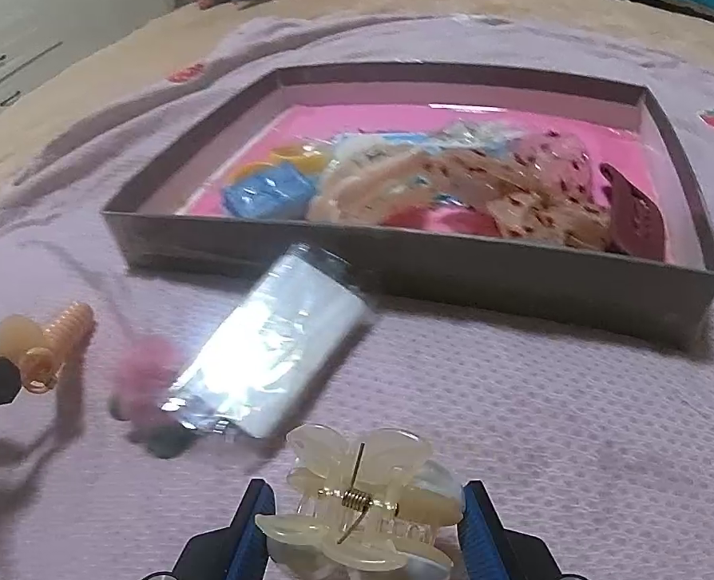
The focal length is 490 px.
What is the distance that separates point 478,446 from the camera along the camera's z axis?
15.2 centimetres

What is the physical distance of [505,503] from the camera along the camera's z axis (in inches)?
5.35

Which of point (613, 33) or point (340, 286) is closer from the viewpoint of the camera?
point (340, 286)

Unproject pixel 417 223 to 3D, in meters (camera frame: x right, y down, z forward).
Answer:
(0.030, -0.034, 0.248)

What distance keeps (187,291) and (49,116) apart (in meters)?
0.761

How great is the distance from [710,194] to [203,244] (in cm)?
29.5

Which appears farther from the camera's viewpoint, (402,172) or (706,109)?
(706,109)

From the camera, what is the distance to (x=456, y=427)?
0.159m

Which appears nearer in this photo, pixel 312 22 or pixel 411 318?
pixel 411 318

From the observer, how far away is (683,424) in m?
0.143

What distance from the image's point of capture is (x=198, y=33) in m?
0.962

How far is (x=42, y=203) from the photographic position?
381mm

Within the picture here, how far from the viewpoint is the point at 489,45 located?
473mm

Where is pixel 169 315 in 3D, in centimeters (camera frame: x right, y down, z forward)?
(-9.0, 1.0, 22.5)

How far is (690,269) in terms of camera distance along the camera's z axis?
0.150m

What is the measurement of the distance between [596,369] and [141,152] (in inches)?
15.01

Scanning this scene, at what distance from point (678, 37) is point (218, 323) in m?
0.815

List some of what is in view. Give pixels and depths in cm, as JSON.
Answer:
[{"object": "box", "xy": [448, 294], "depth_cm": 19.9}]
